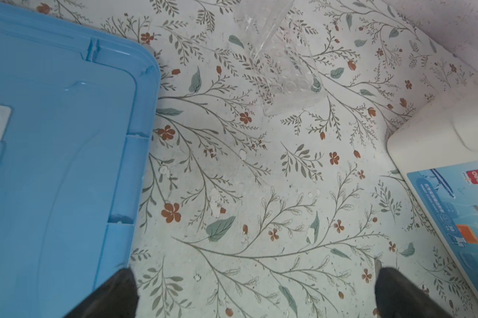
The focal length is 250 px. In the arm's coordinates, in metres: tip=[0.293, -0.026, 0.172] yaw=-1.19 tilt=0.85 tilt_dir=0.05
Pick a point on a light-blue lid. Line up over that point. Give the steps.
Light-blue lid: at (29, 200)
Going straight down, the gripper lands at: (197, 250)
Offset right in the picture ~ -0.137 m
Offset up in the picture ~ 0.040 m
Picture right, in the arm's axes = (cos(yaw), sin(yaw)) = (cos(-1.19), sin(-1.19)) = (0.372, -0.928)
Picture up, in the arm's axes = (-sin(yaw), cos(yaw)) = (0.928, 0.372)
Move = offset right * picture right + offset up * picture up = -0.137 * (0.372, -0.928) + 0.040 * (0.928, 0.372) = (-0.014, 0.142) m
New position = tip + move = (0.293, -0.026) + (-0.014, 0.142) = (0.279, 0.116) m
Length of the move = sqrt((-0.014)**2 + 0.142**2) = 0.143 m
Lined up to begin with (within 0.02 m)? 0.143 >= 0.02, so no
